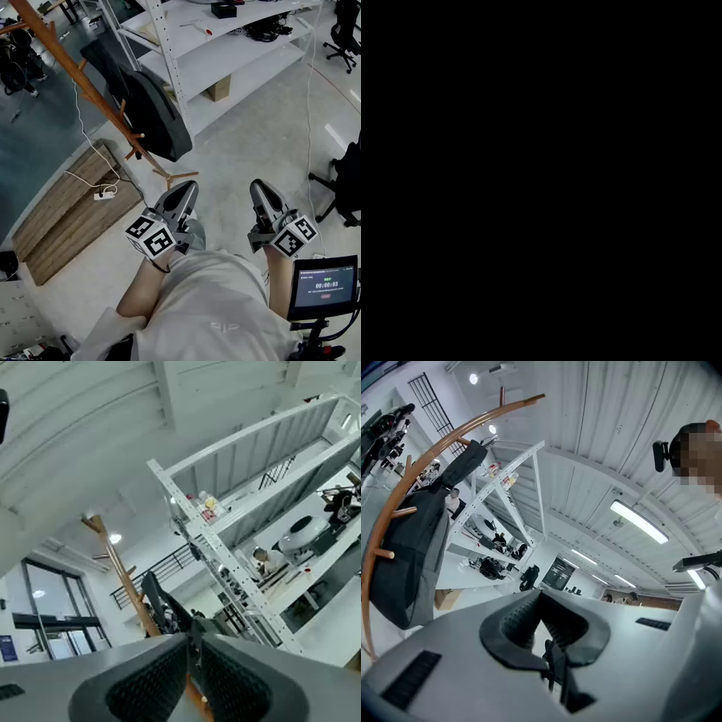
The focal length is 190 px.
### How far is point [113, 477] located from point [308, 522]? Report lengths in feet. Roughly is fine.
6

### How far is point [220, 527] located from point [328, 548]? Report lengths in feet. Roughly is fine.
2

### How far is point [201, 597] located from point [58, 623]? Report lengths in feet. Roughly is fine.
15

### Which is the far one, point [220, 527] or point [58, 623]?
point [58, 623]

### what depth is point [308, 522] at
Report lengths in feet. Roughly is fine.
3

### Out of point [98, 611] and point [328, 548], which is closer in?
point [328, 548]

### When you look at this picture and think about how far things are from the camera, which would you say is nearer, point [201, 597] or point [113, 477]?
point [113, 477]

